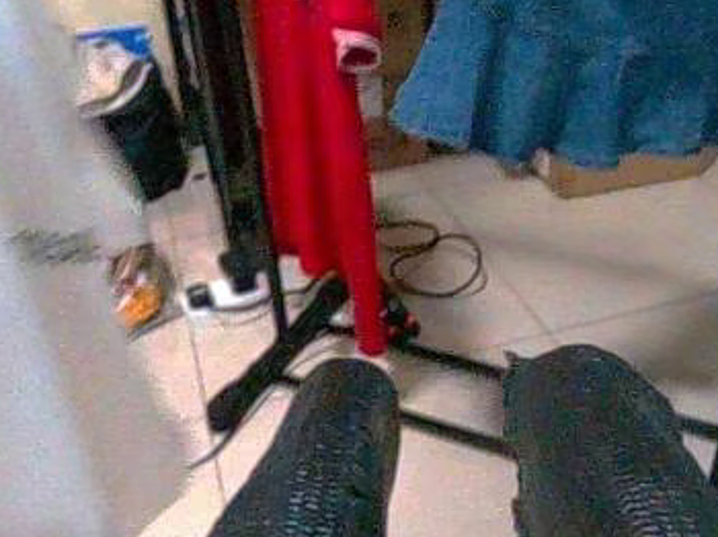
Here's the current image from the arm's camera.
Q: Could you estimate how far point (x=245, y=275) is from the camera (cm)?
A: About 130.5 centimeters.
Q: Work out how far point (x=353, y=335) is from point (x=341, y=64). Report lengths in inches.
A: That's roughly 18.3 inches.
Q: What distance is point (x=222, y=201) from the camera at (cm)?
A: About 134.8 centimeters.
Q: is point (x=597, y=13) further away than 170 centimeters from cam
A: No
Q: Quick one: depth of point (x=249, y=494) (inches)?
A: Roughly 3.0 inches.
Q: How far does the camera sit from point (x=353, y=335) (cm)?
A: The camera is 122.7 centimeters from point (x=353, y=335).
